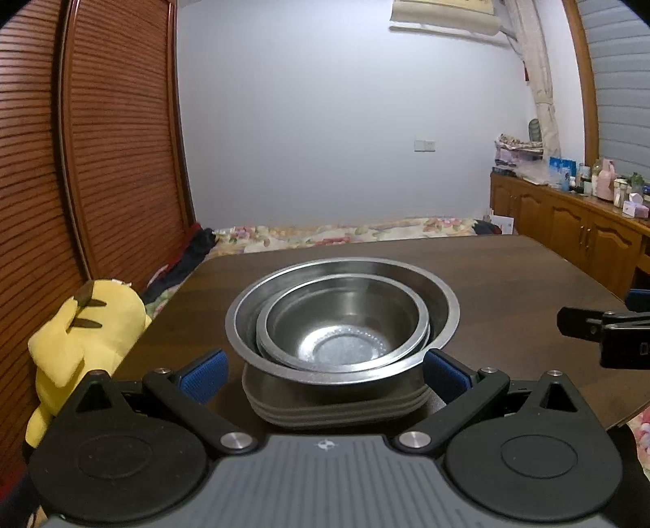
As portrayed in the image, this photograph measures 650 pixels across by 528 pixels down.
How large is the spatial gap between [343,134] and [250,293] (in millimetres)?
1991

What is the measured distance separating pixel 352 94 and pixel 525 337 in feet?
6.762

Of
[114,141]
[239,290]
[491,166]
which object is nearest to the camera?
[239,290]

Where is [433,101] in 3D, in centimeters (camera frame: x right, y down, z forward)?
(74.8, -131.4, 181.1)

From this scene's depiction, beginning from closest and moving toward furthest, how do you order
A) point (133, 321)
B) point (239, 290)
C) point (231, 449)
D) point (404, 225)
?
point (231, 449) < point (239, 290) < point (133, 321) < point (404, 225)

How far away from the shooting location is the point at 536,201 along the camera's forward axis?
149.4cm

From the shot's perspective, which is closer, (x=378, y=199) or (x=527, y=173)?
(x=527, y=173)

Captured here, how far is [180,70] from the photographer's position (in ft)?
5.409

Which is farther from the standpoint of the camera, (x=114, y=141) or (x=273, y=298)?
(x=114, y=141)

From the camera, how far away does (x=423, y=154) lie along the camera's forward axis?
1.989m

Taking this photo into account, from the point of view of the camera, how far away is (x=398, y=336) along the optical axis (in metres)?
0.231

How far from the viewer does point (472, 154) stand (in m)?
1.971

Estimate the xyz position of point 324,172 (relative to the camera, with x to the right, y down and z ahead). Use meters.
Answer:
(-0.036, -0.785, 2.050)

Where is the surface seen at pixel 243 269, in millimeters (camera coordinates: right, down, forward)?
(-139, -22, 480)

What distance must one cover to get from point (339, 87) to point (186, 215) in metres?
1.372

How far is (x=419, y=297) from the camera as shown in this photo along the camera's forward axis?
0.222 m

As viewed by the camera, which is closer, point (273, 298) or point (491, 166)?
point (273, 298)

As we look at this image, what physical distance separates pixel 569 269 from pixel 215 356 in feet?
1.712

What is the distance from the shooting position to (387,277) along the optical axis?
0.266 meters

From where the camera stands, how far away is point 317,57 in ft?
5.495

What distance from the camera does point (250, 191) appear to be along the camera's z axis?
2.091m

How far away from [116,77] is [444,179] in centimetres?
212.1

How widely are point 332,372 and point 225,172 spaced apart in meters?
2.184
